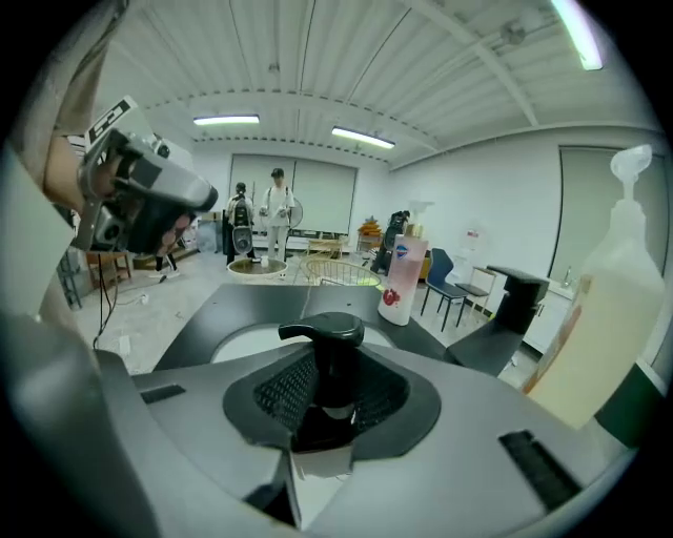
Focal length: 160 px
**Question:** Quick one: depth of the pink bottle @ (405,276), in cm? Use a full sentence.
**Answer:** The distance between the lens and the pink bottle @ (405,276) is 30.5 centimetres.

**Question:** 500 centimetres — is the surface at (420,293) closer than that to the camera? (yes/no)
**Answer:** Yes.

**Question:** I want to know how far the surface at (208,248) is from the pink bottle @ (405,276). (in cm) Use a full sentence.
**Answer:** The estimated distance from the pink bottle @ (405,276) to the surface at (208,248) is 460.6 centimetres.

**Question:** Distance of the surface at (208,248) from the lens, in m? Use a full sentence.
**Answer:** Along the camera's viewing axis, the surface at (208,248) is 3.401 metres out.

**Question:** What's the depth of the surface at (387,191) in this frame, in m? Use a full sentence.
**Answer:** The camera sees the surface at (387,191) at a depth of 4.547 metres.

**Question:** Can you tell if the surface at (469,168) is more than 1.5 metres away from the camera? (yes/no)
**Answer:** Yes.

